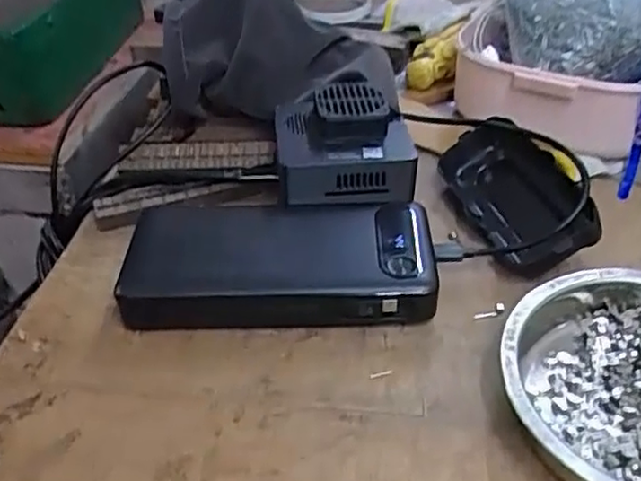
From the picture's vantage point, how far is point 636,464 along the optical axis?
0.260m

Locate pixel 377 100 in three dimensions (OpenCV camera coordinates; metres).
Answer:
(0.031, -0.076, 0.367)

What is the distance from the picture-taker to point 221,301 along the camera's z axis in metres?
0.313

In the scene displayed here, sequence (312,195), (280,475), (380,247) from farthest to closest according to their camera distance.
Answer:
(312,195) → (380,247) → (280,475)

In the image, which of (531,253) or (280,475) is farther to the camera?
(531,253)

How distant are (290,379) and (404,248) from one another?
84 mm

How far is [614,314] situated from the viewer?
0.313 metres

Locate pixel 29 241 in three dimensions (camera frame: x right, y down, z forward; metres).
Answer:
(-0.252, 0.001, 0.582)

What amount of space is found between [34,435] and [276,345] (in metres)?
0.112

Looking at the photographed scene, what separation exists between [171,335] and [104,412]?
0.049 m

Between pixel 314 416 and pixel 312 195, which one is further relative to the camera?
pixel 312 195

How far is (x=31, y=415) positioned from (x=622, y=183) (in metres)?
0.345

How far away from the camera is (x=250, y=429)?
28.3 cm

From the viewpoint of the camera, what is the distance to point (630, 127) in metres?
0.390

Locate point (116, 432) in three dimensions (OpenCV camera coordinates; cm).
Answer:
(-8.6, 8.1, 28.4)

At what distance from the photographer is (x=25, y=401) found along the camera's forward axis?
0.297m

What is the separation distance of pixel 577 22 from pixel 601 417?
0.238 metres

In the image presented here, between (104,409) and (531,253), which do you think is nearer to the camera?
(104,409)

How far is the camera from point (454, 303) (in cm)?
33.1

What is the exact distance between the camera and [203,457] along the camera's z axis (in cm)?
27.4

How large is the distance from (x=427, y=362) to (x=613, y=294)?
0.094 m

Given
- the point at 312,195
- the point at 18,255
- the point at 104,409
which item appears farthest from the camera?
the point at 18,255

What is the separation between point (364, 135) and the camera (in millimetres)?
367
